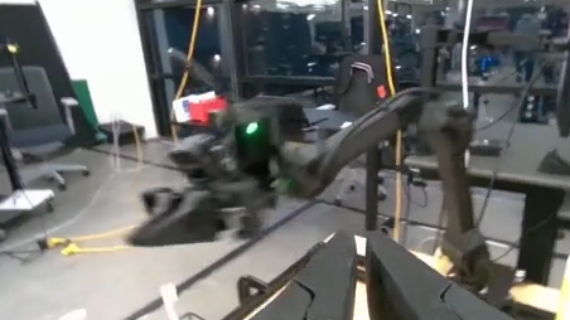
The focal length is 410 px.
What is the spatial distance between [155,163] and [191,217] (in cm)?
432.3

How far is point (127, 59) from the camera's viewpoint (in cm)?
523.2

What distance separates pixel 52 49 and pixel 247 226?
187.78 inches

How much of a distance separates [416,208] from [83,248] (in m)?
2.44

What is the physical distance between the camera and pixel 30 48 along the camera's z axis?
165.57 inches

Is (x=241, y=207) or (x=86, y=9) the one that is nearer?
(x=241, y=207)

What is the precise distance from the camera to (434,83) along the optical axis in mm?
1179

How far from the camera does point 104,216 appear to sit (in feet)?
10.92

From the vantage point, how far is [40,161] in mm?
4442

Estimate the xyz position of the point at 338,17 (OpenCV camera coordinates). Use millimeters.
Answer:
(507, -1330, 3823)

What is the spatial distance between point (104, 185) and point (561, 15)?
4169mm

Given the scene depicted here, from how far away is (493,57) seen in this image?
3.20 metres

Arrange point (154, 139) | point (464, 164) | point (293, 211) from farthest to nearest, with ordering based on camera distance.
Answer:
point (154, 139)
point (293, 211)
point (464, 164)

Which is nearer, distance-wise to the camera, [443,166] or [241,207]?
[241,207]

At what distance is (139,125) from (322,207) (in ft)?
10.27

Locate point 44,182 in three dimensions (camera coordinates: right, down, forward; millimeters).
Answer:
(-2252, 214, 4015)

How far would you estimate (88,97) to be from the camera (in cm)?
505.7

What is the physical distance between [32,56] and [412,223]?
389.8 cm

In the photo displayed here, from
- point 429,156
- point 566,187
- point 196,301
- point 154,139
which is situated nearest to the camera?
point 566,187

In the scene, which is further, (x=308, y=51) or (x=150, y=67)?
(x=150, y=67)

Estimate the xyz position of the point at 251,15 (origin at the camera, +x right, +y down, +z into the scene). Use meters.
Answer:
(-0.335, -1.495, 4.338)

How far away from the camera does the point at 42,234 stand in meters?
3.08

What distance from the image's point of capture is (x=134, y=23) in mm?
5206
